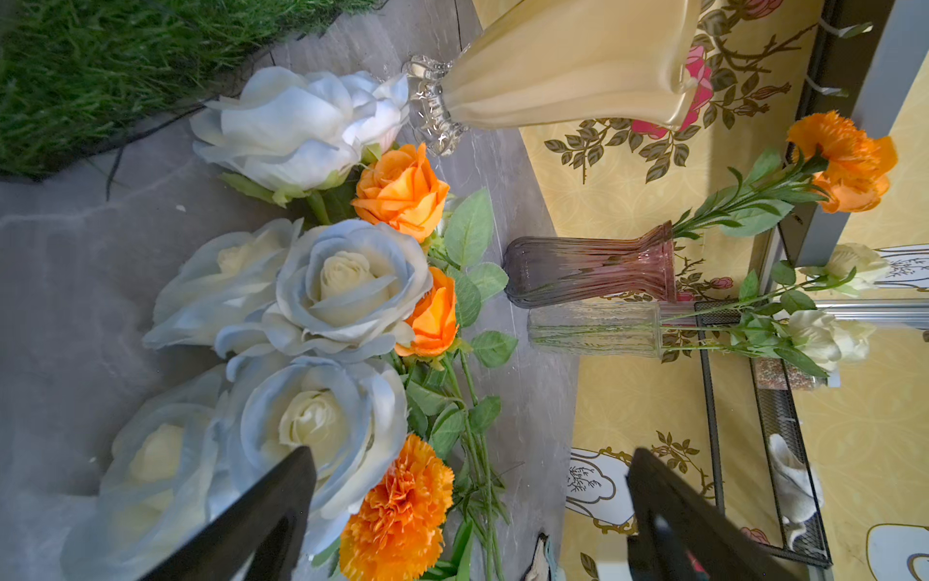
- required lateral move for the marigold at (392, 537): left
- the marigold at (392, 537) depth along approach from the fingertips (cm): 4
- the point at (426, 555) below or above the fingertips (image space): below
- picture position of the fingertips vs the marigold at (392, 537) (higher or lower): higher
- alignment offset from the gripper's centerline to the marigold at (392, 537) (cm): left: 4 and down: 12
